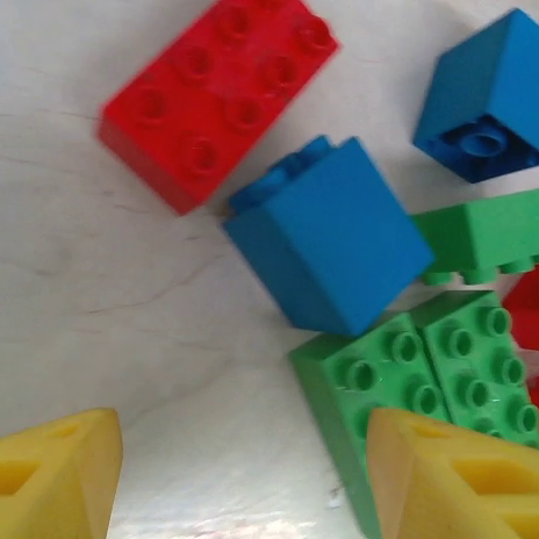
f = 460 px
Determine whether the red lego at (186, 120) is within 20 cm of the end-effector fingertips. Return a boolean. true
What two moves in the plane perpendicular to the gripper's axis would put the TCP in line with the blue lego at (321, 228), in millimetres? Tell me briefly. Go 18 mm right and 33 mm up.
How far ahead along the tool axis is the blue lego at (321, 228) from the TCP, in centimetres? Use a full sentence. Only counting the approach direction, the blue lego at (321, 228) is forward of the fingertip plane by 3.1 cm.
